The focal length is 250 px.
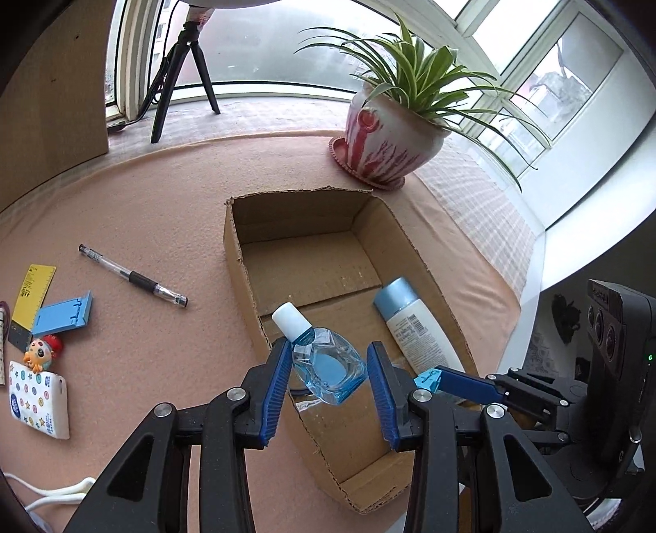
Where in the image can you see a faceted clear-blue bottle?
(328, 365)

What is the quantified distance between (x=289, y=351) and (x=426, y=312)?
16.5cm

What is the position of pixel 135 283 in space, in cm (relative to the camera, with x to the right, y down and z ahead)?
(-17.4, 0.4, 17.7)

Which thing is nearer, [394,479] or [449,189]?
[394,479]

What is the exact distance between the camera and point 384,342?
0.249 metres

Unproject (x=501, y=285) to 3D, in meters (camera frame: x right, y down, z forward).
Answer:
(0.340, 0.013, 0.418)

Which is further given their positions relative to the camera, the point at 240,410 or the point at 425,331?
the point at 425,331

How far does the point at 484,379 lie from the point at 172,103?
61.1 cm

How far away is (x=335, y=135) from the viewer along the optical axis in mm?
440

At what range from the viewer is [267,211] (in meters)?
0.220

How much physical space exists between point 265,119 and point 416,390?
48.9 centimetres

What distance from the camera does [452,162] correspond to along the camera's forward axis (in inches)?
27.09

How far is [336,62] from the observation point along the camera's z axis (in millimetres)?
488

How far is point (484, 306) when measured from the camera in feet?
1.187

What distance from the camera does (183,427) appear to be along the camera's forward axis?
0.197 ft

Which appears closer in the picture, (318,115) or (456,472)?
(456,472)

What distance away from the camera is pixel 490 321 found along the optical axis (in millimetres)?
352

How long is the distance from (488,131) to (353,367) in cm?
171.2
